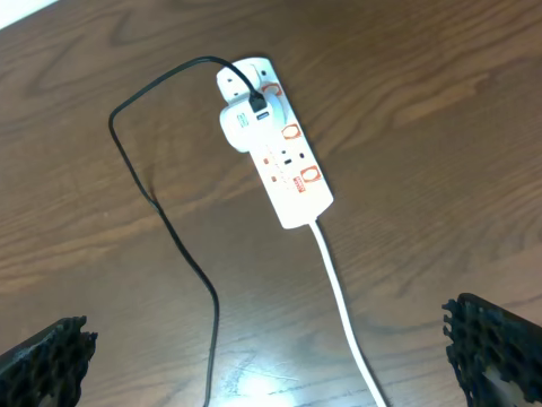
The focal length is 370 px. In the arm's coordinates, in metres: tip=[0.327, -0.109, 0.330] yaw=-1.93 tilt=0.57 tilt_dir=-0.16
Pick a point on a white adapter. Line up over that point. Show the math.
White adapter: at (264, 133)
Going straight down, the gripper lands at: (290, 269)
Offset right in the image ≈ -0.025 m
Offset up in the image ≈ 0.146 m
Image right, in the arm's axes = (cos(yaw), sin(yaw)) = (cos(-1.93), sin(-1.93)) = (-0.352, -0.936)
Image up, in the arm's axes = (-sin(yaw), cos(yaw)) = (0.936, -0.352)
Move = offset right × image right + offset up × image up = -0.025 × (-0.352, -0.936) + 0.146 × (0.936, -0.352) = (0.145, -0.028) m
Target = tip + move = (0.327, -0.109) + (0.145, -0.028) = (0.472, -0.137) m
Distance to move = √(0.145² + (-0.028)²) = 0.148 m
Already lined up (within 0.02 m)? 0.148 ≥ 0.02, so no
